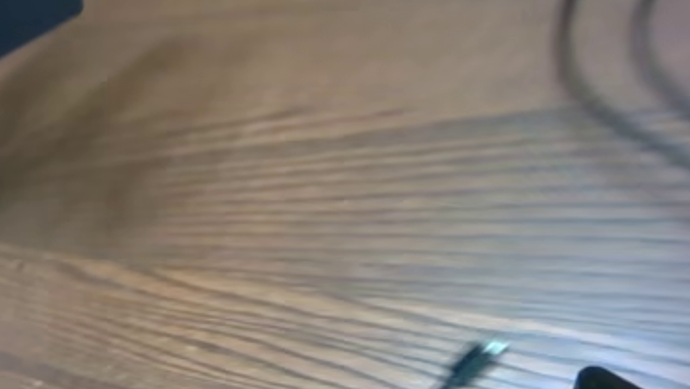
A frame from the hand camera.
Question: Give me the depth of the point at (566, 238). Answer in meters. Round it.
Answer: ~0.30 m

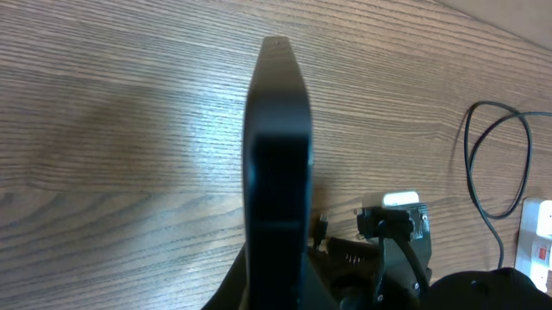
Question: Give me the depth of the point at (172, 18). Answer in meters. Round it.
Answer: ~0.24 m

